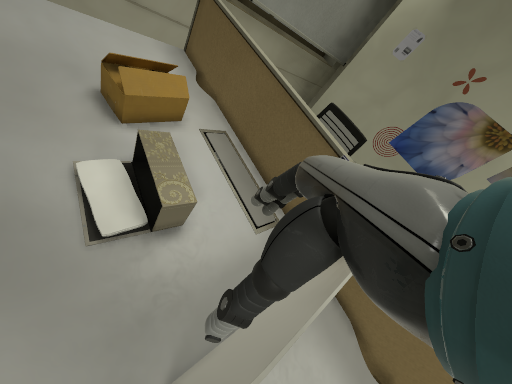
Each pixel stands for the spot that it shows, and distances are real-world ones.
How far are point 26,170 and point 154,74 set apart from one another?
0.366 metres

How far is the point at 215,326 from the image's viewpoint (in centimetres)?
11.8

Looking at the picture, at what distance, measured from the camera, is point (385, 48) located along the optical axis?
6.489 feet

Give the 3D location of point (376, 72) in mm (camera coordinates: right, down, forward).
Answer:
(1242, -1232, 2059)

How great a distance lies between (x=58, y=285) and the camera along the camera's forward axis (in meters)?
0.321

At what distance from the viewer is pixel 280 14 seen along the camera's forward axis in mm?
1784

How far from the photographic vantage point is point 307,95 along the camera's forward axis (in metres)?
3.136

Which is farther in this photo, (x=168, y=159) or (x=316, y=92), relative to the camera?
(x=316, y=92)

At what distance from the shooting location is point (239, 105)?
811 mm

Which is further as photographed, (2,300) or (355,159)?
(355,159)

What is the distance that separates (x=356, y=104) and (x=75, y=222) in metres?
2.582

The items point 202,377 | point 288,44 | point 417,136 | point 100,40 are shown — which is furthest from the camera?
point 288,44

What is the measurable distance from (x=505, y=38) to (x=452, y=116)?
0.560 metres

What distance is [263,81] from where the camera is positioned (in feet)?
2.319

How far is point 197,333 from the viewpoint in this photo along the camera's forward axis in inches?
15.06

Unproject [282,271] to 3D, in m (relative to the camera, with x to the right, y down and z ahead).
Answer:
(0.012, 0.036, 0.090)

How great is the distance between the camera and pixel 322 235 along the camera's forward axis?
0.080m

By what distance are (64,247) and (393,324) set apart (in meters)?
0.760

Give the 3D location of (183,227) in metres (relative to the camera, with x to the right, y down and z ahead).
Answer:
(-0.177, 0.087, 0.488)

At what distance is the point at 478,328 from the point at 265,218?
61.9cm

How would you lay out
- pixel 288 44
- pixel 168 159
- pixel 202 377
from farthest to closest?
pixel 288 44 → pixel 168 159 → pixel 202 377

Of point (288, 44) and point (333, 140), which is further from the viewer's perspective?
point (288, 44)

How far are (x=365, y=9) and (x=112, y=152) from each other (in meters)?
2.989
